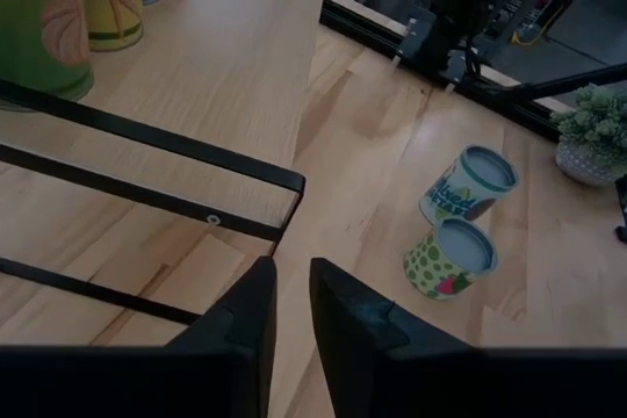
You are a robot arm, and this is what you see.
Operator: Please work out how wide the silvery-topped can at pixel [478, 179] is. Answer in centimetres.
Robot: 5.9
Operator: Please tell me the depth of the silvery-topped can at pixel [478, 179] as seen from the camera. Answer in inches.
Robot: 15.2
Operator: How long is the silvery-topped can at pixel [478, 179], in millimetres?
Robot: 101
